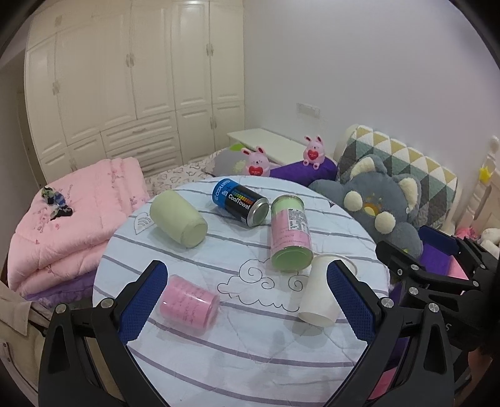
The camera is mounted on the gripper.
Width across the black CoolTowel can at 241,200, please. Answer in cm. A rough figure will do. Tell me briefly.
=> Width-wise, the black CoolTowel can at 241,200 comes in at 6cm.
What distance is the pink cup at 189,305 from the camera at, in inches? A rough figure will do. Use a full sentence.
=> In this image, the depth of the pink cup at 189,305 is roughly 8in.
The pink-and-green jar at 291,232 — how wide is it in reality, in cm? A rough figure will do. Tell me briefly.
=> For the pink-and-green jar at 291,232, the width is 6cm.
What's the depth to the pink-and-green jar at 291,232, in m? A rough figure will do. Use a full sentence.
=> Measured from the camera, the pink-and-green jar at 291,232 is 0.28m away.
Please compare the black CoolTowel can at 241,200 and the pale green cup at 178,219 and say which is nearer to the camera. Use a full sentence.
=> Checking the black CoolTowel can at 241,200 against the pale green cup at 178,219, the one with less depth is the pale green cup.
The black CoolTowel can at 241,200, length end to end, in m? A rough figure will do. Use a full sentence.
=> Along its longest axis, the black CoolTowel can at 241,200 measures 0.12m.
